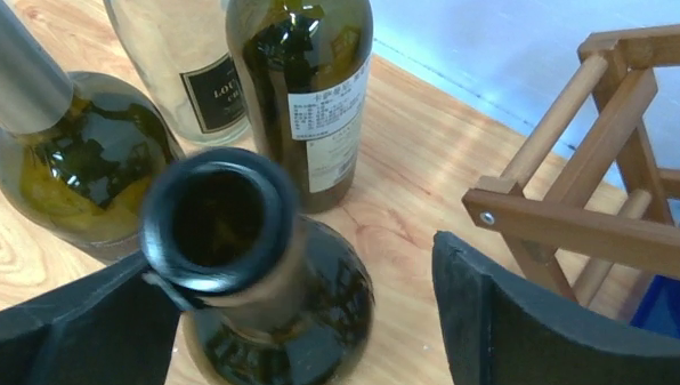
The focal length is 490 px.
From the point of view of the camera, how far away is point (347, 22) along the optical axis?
0.726 ft

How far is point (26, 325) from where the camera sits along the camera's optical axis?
0.076 m

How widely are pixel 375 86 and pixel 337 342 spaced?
323 mm

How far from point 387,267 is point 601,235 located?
0.697 ft

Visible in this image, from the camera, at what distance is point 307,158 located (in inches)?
11.77

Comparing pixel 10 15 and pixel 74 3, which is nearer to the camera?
pixel 10 15

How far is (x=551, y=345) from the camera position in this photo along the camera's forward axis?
0.071 metres

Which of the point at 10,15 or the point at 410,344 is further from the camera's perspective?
the point at 410,344

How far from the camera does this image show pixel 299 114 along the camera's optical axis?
25.3 cm

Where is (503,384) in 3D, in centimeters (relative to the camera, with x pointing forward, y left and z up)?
(9.1, -3.0, -3.5)

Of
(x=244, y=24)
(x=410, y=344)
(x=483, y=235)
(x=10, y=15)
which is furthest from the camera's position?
(x=483, y=235)

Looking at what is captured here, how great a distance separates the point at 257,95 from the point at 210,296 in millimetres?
179

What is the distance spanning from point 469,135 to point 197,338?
0.323 m

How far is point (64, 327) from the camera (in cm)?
7.8

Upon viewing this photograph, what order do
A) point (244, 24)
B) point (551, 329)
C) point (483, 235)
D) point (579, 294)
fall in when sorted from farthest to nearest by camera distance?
1. point (483, 235)
2. point (579, 294)
3. point (244, 24)
4. point (551, 329)

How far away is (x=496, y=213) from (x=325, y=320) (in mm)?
105

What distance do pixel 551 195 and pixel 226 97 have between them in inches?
9.16

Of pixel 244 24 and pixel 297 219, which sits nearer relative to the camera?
pixel 297 219

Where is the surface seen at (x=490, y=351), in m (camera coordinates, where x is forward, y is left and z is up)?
(0.098, -0.030, -0.031)

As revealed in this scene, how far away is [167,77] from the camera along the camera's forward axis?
0.319m

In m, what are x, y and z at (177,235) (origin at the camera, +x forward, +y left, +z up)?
(0.092, 0.031, -0.008)

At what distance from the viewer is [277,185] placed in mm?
93

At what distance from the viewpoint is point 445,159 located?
0.421m
